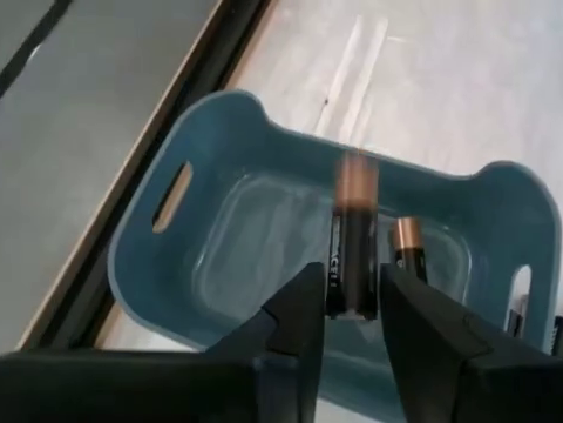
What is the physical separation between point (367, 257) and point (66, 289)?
0.148 m

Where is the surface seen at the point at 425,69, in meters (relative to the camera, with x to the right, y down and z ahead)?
(0.087, -0.086, 0.226)

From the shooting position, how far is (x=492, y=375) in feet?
0.158

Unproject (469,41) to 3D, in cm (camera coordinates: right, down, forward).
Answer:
(11.8, -10.6, 23.1)

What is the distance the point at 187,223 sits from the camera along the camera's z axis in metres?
0.187

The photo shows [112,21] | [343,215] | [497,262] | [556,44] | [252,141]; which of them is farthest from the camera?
[112,21]

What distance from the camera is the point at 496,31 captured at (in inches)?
9.16

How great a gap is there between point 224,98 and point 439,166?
4.64 inches

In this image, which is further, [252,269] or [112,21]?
[112,21]

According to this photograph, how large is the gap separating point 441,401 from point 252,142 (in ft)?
0.469

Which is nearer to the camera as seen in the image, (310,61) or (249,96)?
(249,96)

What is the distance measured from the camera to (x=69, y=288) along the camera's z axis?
0.179m

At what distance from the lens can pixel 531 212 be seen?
137 mm

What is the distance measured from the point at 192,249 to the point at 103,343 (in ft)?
0.199

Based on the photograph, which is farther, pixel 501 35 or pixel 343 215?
pixel 501 35

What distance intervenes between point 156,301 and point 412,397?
0.112m

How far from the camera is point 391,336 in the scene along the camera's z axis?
0.295 ft

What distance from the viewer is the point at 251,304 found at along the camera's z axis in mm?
178

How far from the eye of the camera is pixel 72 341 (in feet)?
0.578

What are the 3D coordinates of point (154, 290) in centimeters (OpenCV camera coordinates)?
(-5.3, 3.3, 16.3)

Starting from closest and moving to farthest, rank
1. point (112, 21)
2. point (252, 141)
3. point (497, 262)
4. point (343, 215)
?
point (343, 215) → point (497, 262) → point (252, 141) → point (112, 21)

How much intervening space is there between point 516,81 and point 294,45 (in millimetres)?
137

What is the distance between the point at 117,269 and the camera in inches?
5.53
